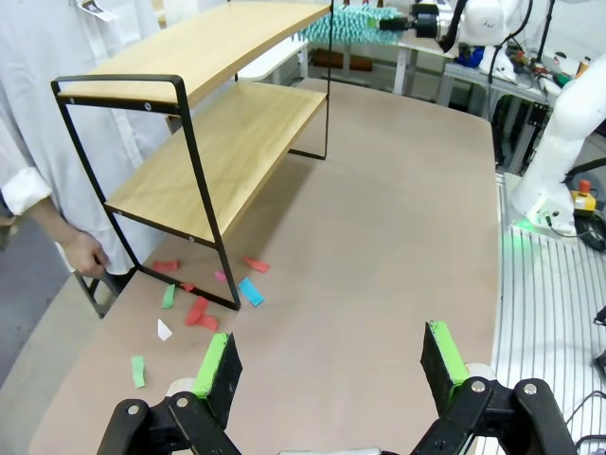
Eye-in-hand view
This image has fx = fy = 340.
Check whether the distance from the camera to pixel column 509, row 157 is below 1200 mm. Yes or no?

No

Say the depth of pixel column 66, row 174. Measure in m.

Approx. 0.541 m

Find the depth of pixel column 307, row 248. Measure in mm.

Approx. 591 mm

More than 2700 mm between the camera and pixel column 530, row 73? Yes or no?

No

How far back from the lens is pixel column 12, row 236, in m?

Approx. 1.666 m

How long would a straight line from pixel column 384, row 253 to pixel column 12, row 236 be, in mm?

Approx. 2341 mm

